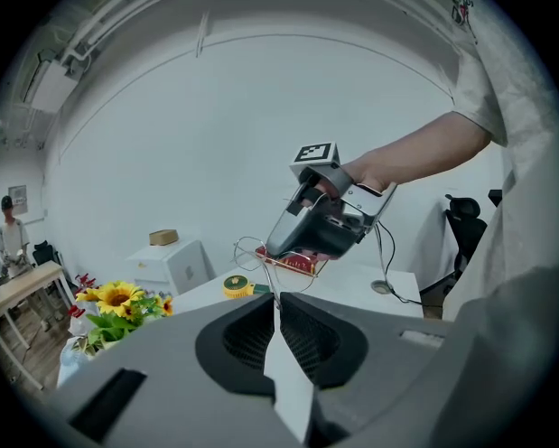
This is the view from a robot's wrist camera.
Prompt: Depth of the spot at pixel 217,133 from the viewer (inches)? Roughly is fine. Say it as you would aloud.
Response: Twenty-five inches.

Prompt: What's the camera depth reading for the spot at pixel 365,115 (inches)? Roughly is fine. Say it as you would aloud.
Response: Twenty-five inches.

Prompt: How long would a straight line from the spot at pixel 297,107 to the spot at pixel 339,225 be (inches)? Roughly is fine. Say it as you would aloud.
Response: Thirty-one inches.

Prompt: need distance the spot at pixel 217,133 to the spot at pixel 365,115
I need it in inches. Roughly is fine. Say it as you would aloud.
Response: Thirty-five inches.

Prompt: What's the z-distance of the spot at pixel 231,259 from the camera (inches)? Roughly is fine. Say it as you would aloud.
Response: Thirty inches.

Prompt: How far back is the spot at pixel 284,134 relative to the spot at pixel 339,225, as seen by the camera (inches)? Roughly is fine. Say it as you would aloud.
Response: Nineteen inches.

